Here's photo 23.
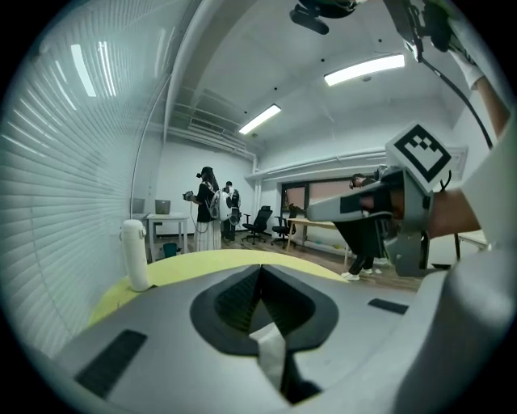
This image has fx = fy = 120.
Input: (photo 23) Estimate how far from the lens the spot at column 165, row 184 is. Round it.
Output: 2.6 meters
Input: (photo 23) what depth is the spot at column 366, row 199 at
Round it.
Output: 0.1 meters
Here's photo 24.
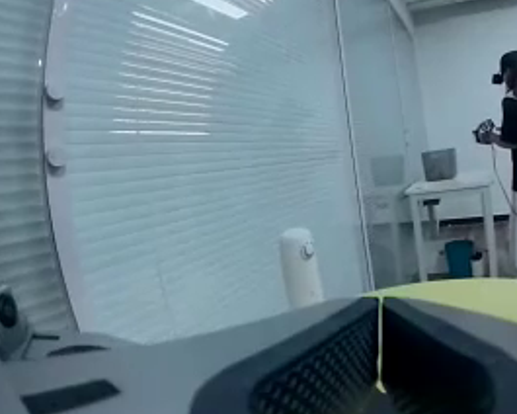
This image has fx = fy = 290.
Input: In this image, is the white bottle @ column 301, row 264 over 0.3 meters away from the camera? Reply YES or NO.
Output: YES
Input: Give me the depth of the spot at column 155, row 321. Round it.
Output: 0.6 meters
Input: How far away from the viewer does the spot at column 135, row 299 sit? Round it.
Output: 0.6 meters
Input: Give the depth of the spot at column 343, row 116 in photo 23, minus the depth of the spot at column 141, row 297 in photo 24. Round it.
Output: 1.6 meters
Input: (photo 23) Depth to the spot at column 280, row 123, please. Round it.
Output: 2.9 meters
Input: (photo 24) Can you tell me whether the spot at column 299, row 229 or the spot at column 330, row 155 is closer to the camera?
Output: the spot at column 299, row 229
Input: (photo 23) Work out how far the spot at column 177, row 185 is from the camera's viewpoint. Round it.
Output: 2.8 meters
